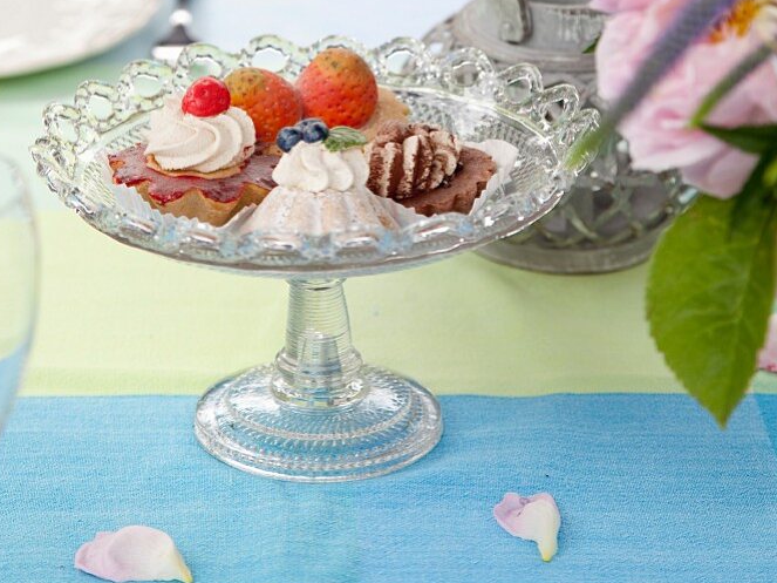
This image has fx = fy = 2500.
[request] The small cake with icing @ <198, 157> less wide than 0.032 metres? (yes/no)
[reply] no
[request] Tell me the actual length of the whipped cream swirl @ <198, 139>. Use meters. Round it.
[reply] approx. 0.04 metres
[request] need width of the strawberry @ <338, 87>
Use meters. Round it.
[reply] approx. 0.03 metres
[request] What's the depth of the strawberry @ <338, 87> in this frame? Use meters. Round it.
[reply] approx. 1.03 metres
